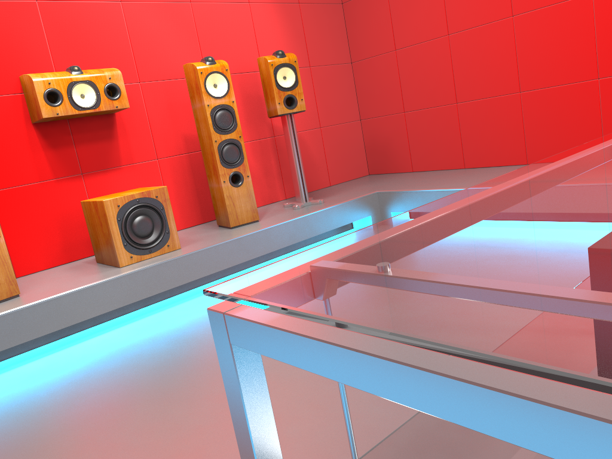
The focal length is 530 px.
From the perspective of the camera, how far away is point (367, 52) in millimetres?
4504

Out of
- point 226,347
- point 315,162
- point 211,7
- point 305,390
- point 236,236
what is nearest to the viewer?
point 226,347

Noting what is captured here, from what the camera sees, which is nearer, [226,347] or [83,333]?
[226,347]

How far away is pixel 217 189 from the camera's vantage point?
3.33m

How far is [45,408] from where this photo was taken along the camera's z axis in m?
1.86

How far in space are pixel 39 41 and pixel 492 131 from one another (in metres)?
3.02

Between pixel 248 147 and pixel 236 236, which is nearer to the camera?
pixel 236 236

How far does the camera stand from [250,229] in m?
3.17

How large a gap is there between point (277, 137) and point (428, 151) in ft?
4.05

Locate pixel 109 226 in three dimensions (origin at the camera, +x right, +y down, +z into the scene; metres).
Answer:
(-1.00, -0.01, 2.71)

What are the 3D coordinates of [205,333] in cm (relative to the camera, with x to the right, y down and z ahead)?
(-44, 45, 230)

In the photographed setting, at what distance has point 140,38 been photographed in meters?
3.41

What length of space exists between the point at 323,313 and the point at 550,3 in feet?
12.1

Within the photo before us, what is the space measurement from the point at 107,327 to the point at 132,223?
55 cm

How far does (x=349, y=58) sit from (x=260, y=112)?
112 centimetres

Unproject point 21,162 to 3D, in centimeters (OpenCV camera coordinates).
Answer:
(-160, -38, 299)

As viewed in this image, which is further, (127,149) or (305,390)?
(127,149)

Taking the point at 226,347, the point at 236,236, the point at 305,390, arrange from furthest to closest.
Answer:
the point at 236,236 > the point at 305,390 > the point at 226,347

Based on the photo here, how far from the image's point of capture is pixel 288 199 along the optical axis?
422 cm

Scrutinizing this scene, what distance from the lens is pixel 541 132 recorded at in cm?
359

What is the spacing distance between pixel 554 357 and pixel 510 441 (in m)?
0.04

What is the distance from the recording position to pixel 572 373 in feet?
0.65

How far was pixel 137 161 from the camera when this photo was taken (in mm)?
3428
